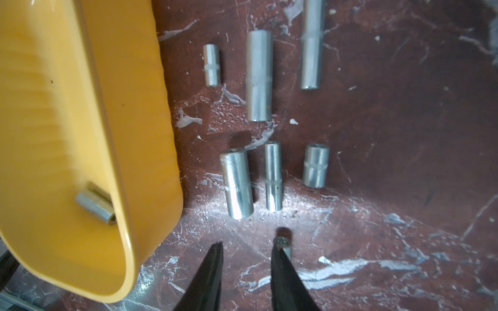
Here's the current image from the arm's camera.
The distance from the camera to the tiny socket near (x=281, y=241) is one hundred thirty-seven millimetres.
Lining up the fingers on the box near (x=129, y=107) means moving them sixty-seven millimetres to the left and sixty-five millimetres up.
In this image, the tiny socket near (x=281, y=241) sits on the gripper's right.
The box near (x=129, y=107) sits ninety-nine millimetres from the camera.
